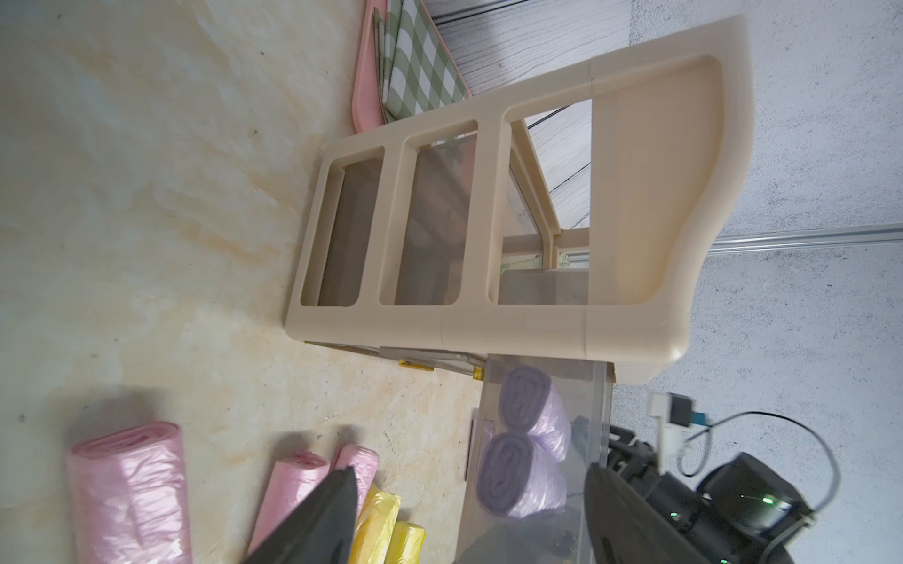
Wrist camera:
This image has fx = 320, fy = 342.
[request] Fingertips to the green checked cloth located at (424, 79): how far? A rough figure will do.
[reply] Approx. 0.43 m
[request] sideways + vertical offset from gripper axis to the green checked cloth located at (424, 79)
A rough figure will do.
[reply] Left: 0.04 m, then up: 0.14 m
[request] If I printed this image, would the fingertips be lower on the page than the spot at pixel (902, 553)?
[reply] No
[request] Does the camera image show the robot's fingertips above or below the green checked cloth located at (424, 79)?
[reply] Below
